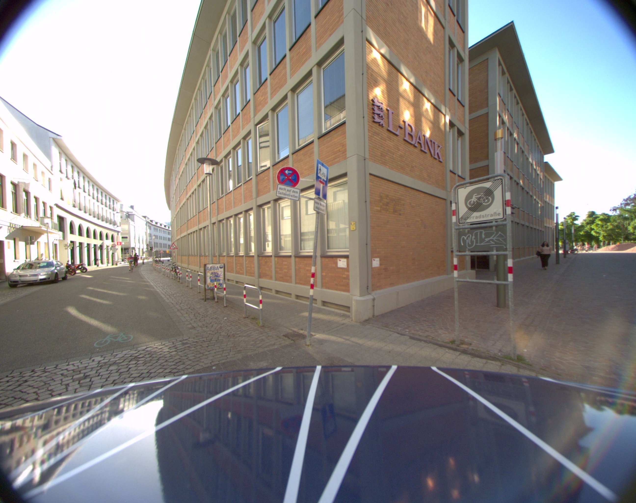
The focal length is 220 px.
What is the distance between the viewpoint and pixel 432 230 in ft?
25.5

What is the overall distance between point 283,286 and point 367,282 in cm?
330

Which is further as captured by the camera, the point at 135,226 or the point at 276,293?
the point at 135,226

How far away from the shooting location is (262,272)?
28.5 ft

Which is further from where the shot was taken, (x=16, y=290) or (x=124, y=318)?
(x=16, y=290)

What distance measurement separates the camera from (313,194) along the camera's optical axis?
348 centimetres

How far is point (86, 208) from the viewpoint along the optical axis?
37577mm

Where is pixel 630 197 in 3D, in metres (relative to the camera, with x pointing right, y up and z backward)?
(100.78, 18.19, -72.36)

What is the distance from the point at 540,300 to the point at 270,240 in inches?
355

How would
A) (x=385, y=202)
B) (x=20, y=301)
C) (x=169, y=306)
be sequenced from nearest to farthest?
(x=385, y=202)
(x=169, y=306)
(x=20, y=301)

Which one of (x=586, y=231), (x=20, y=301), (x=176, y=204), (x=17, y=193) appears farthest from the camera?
(x=586, y=231)

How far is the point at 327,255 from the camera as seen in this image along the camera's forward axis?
609 centimetres

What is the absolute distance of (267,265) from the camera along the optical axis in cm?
829

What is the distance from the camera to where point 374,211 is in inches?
215

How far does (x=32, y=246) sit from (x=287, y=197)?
28.4 metres

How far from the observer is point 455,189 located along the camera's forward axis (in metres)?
9.18

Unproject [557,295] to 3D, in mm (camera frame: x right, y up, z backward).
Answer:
(7897, -1358, -7406)

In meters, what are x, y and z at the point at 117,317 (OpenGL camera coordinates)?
(-5.51, -1.72, -6.09)

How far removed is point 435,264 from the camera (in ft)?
26.5

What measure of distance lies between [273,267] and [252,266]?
183 cm

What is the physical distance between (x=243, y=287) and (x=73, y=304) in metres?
5.60

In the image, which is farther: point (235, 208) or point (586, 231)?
point (586, 231)

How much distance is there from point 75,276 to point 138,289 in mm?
15530
